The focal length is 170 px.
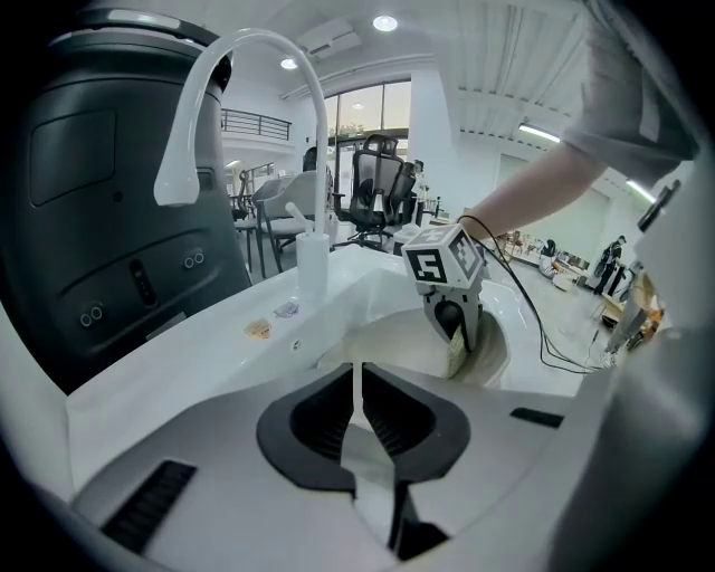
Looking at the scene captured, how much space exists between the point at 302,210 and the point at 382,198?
86.4cm

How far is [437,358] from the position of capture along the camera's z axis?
1.060ft

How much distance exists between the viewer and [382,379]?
0.084 meters

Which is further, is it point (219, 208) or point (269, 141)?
point (269, 141)

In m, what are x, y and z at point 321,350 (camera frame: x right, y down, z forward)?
(-0.067, 0.126, 0.300)

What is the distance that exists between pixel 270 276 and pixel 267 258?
0.361m

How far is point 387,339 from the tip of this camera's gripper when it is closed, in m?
0.280

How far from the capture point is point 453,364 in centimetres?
21.9

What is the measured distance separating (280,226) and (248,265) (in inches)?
24.98

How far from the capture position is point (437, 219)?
206.0cm

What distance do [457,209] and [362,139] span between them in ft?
11.487

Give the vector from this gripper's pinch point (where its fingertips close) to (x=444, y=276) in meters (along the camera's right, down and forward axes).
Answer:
(0.100, -0.062, 0.085)

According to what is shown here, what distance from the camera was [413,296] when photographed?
1.387 ft

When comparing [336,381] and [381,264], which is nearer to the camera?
[336,381]

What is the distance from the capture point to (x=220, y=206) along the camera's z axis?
307 millimetres

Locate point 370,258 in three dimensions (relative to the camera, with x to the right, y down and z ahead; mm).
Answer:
(38, -70, 475)

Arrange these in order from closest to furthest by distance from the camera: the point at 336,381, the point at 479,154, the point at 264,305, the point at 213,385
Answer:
1. the point at 336,381
2. the point at 213,385
3. the point at 264,305
4. the point at 479,154

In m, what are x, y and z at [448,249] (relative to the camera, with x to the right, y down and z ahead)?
(0.103, -0.038, 0.174)

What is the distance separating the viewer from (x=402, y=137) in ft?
12.265

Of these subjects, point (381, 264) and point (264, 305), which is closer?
point (264, 305)

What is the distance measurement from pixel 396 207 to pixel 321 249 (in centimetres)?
194.0

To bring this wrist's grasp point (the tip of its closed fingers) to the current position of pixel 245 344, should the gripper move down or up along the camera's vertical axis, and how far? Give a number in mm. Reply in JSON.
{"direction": "down", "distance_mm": 29}

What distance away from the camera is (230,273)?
36.9 centimetres

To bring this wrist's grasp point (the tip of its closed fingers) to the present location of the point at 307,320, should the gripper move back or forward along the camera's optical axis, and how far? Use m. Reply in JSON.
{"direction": "forward", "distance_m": 0.151}

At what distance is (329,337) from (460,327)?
0.776 feet

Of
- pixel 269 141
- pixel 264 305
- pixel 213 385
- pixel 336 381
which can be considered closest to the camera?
pixel 336 381

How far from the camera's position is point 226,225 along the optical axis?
0.335 m
